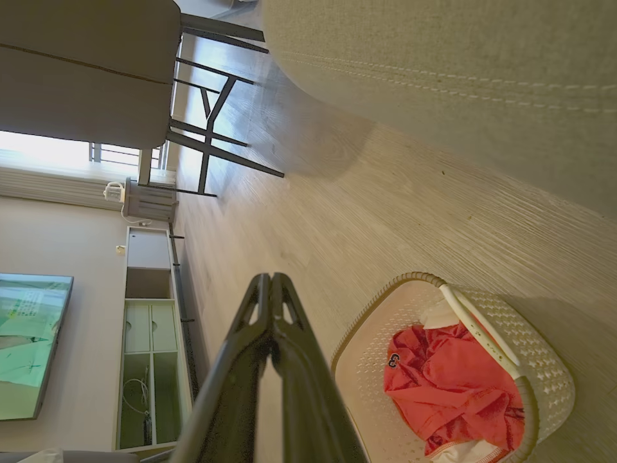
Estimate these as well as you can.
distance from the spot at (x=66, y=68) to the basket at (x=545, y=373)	101 centimetres.
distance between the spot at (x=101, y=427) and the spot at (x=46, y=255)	162 centimetres.
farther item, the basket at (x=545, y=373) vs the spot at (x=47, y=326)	The spot at (x=47, y=326).
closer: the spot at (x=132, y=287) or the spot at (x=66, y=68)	The spot at (x=66, y=68).
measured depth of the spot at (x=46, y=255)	240 centimetres.
